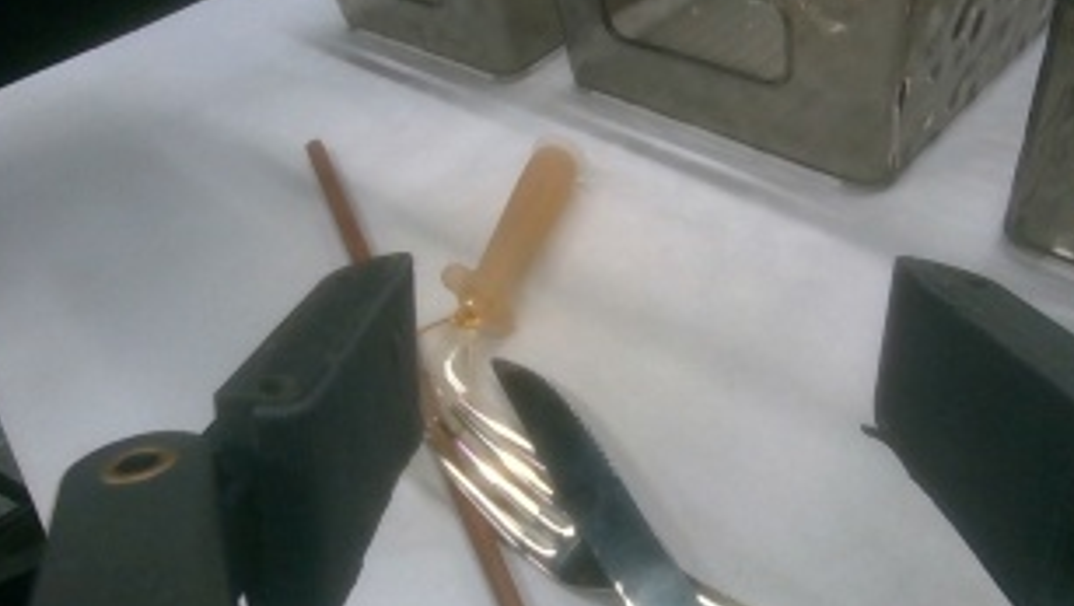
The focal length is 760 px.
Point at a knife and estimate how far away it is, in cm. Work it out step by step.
Location: (655, 590)
Endpoints: (584, 535), (632, 505)
Apparent size = √((632 - 584)² + (535 - 505)²) = 57 px
Real size ≈ 1.3 cm
Distance from the camera = focal length × real size / apparent size = 760 × 1.3 / 57 = 17.3 cm
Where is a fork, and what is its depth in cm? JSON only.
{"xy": [491, 464], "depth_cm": 20.2}
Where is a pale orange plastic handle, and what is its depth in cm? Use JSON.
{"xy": [484, 285], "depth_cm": 25.0}
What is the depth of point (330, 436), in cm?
6.9
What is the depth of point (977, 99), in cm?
27.4
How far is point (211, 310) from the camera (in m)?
0.273
